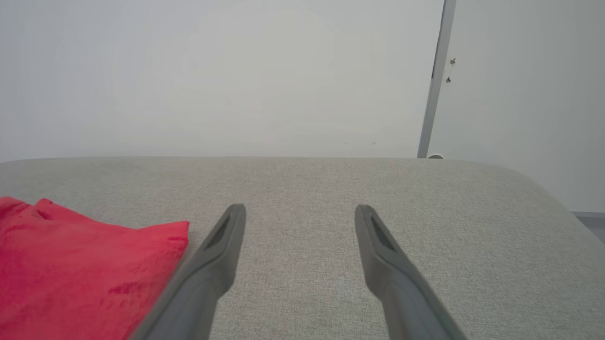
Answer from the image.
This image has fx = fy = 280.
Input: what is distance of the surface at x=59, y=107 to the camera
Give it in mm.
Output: 642 mm.
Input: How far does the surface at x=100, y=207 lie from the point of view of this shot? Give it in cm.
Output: 35.3 cm.
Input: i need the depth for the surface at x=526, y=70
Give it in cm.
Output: 60.6 cm.
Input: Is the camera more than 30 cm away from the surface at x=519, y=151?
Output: Yep.
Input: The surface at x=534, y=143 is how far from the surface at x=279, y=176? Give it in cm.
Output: 67.6 cm.
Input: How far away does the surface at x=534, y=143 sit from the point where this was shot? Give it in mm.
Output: 685 mm.
